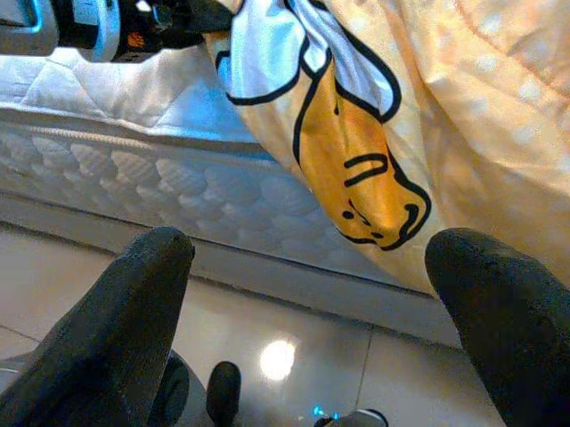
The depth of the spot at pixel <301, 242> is 19.1 inches.
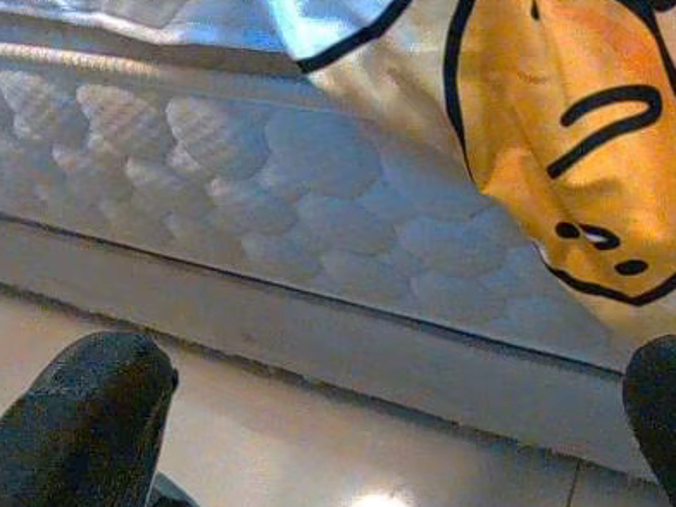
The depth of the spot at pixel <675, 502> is 3.6 inches.
